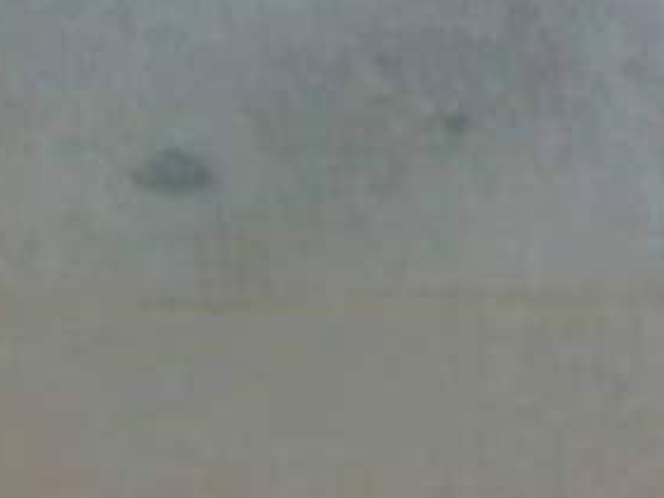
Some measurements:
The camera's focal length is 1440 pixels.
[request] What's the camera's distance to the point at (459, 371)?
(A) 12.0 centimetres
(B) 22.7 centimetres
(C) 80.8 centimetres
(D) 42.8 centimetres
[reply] D
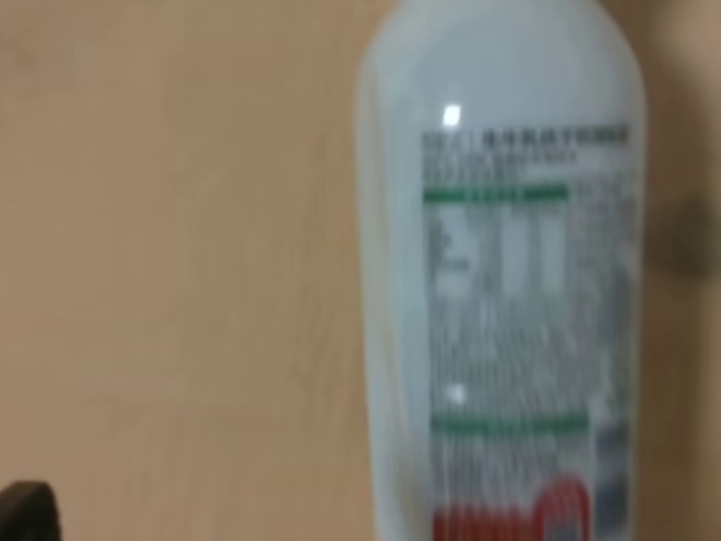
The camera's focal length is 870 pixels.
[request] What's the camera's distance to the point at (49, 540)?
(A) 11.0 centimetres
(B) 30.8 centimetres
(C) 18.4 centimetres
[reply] A
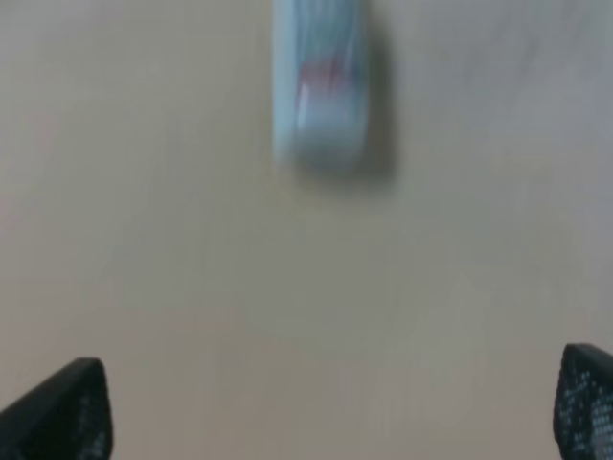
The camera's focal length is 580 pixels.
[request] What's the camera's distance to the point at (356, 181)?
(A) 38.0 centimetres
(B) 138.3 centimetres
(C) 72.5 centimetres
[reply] A
